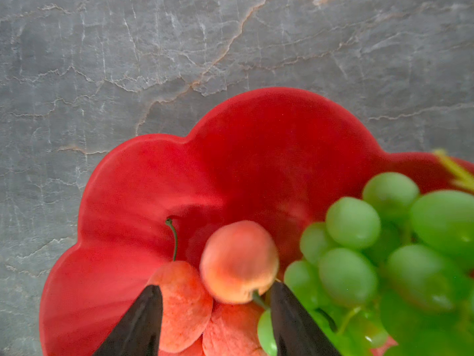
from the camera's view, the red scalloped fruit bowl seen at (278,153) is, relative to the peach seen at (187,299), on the right.
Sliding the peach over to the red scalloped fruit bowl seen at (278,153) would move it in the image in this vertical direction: up.
